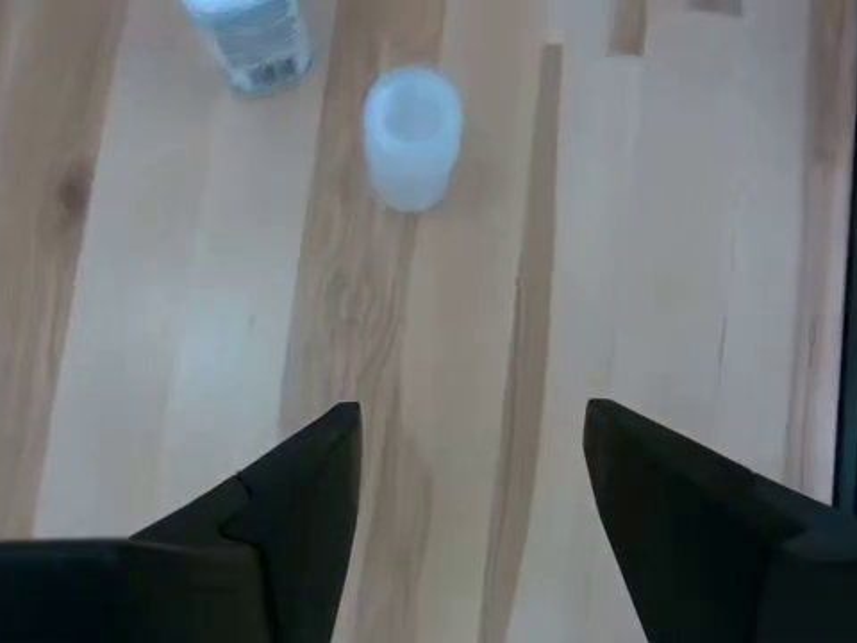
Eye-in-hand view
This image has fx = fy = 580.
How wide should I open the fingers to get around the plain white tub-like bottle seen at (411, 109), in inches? I'd say 1.2 in.
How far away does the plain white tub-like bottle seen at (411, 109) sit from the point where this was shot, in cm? 18.3 cm.
